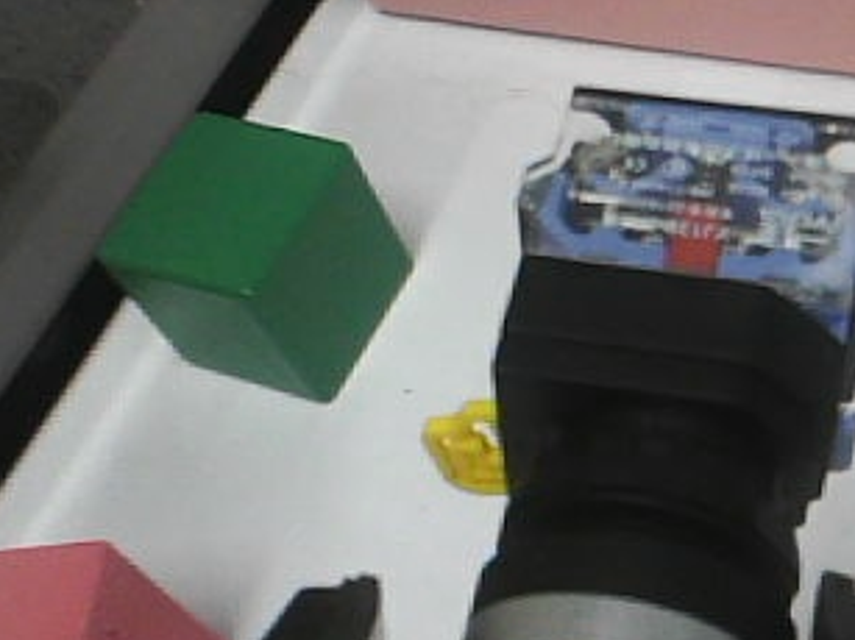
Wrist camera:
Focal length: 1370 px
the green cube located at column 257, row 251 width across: 6.3 cm
